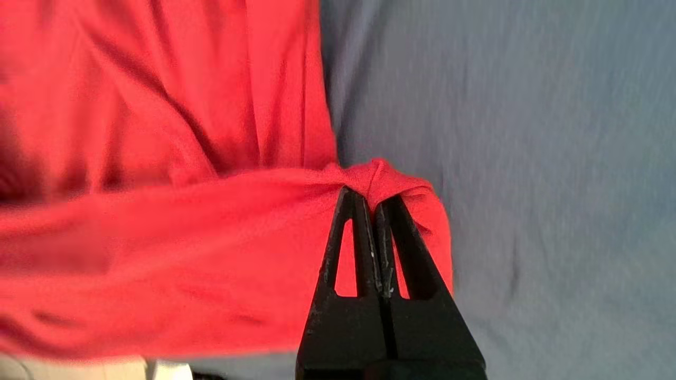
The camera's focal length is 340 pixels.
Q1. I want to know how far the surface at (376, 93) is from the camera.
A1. About 17.4 centimeters.

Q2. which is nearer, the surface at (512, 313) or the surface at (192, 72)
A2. The surface at (192, 72).

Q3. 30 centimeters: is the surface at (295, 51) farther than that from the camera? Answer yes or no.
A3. No.

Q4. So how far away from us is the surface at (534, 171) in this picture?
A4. About 17.8 centimeters.

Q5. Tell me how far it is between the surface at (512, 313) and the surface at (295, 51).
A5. About 19.9 centimeters.

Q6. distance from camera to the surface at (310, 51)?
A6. About 15.5 centimeters.

